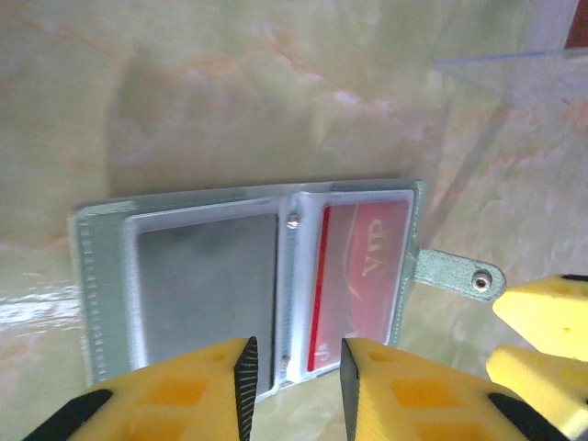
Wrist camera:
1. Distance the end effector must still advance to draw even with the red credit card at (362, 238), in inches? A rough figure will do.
3 inches
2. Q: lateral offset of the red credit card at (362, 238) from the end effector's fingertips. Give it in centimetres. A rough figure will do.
3 centimetres to the right
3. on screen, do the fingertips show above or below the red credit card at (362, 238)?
below
